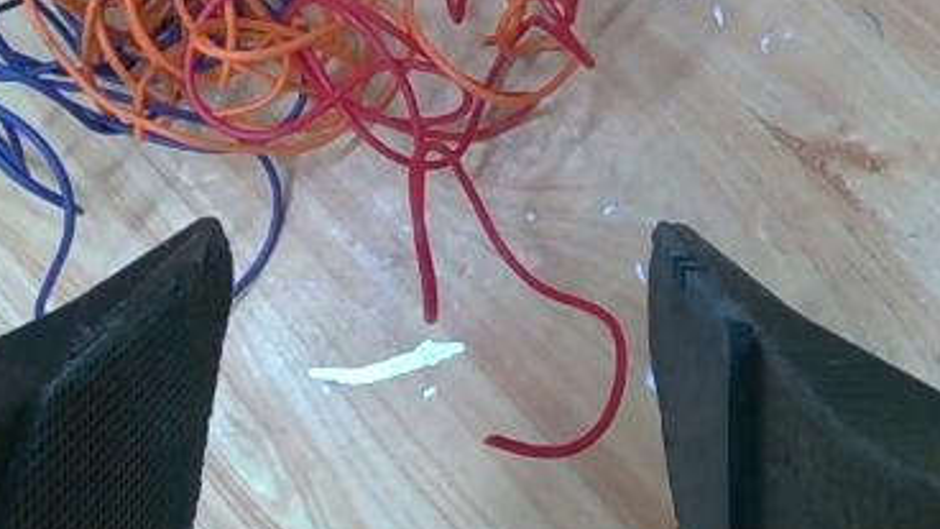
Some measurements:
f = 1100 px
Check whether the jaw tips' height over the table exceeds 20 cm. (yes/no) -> no
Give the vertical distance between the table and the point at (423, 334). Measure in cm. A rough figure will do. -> 0 cm
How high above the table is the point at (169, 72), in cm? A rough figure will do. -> 3 cm
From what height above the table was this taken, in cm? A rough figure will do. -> 23 cm
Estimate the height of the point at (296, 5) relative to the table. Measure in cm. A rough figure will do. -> 2 cm
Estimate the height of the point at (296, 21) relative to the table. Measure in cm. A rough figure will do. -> 2 cm
